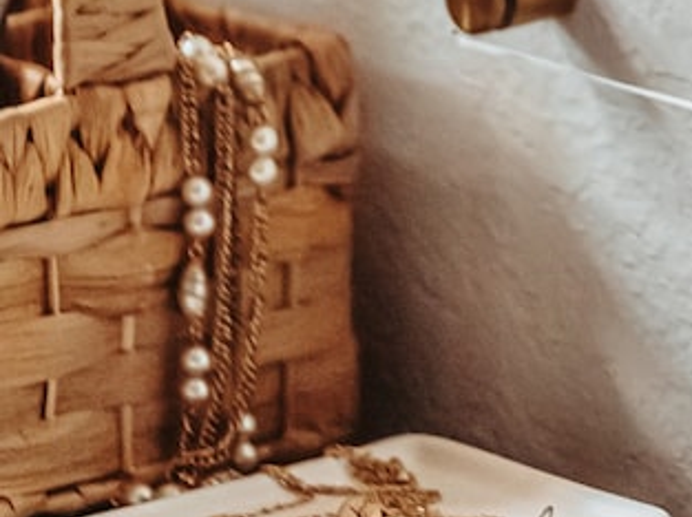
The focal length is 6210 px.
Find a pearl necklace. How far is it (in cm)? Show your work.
Position in the image: (219, 248)
Opposite edges: (219, 469), (224, 43)
Apparent span = √((224 - 219)² + (469 - 43)²) = 426 px
Physical span ≈ 10.6 cm
Distance from the camera = focal length × physical span / apparent span = 6210 × 10.6 / 426 = 154.5 cm
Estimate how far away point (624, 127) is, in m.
1.53
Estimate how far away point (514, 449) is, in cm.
156.9
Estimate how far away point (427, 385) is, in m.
1.59
